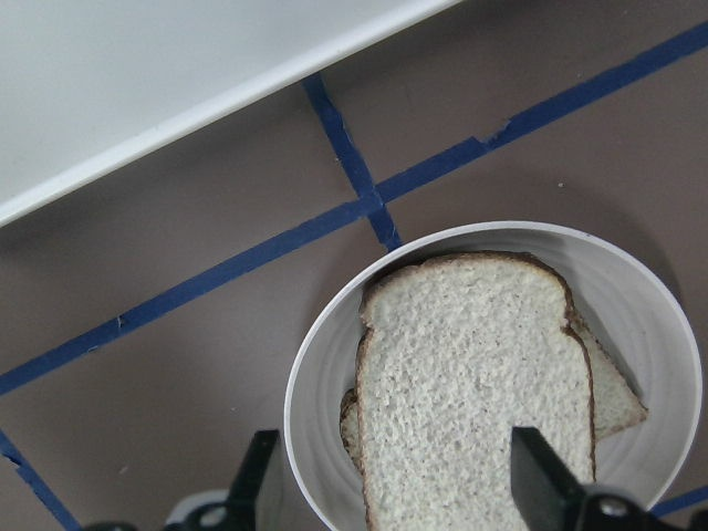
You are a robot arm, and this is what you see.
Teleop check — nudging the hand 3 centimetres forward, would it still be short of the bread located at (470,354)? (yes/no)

yes

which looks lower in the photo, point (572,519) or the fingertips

In the photo, point (572,519) appears lower than the fingertips.

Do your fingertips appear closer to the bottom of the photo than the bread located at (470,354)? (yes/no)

Yes.

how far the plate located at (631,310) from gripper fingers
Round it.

Close to 6 inches.

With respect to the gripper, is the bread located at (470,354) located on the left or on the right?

Right, as far as I can tell.

